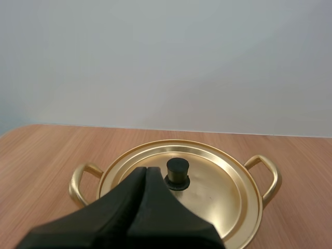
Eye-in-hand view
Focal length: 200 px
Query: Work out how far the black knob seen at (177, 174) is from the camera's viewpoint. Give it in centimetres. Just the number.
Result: 20.0
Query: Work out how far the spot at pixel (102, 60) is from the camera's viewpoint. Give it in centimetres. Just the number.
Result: 37.6
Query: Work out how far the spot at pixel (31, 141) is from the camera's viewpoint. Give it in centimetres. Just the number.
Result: 39.4
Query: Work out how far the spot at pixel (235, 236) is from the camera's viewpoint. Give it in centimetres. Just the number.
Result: 16.8
